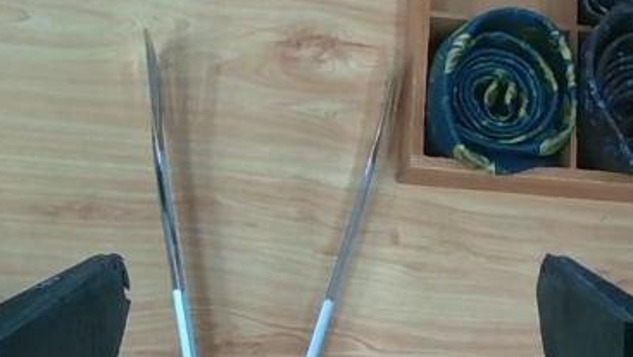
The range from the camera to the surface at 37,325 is 111mm.
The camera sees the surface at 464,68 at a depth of 409mm.
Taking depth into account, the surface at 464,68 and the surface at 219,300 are 188mm apart.
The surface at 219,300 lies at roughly 419mm from the camera.
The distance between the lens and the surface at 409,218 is 432mm.
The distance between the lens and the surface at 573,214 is 436mm.
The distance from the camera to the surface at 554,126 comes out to 396mm.
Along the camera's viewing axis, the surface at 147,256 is 423mm out.
